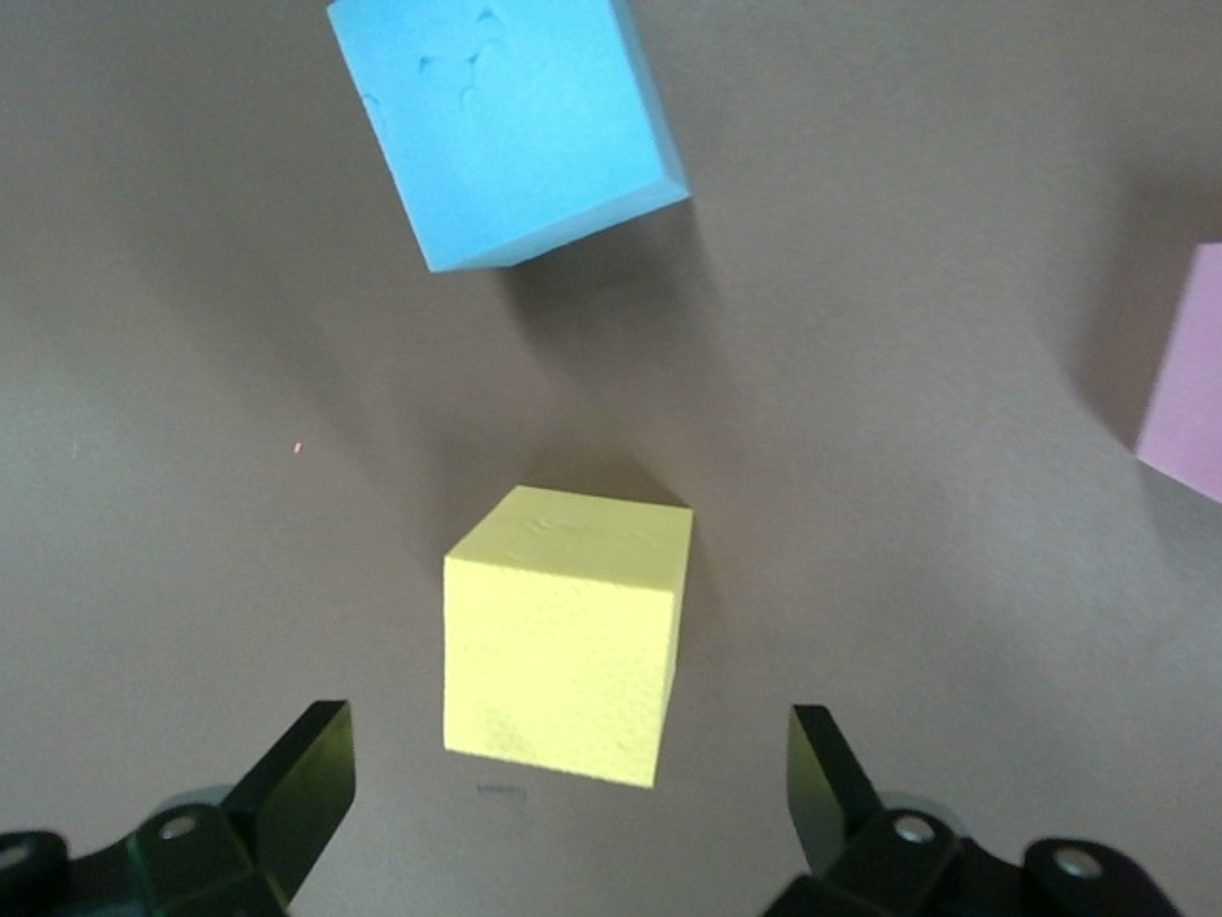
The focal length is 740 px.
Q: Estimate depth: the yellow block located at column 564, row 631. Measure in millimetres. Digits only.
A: 187
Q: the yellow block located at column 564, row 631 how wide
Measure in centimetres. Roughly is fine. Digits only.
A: 6
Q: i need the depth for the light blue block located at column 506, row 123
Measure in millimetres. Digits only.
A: 160
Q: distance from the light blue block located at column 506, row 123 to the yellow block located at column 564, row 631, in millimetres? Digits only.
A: 120
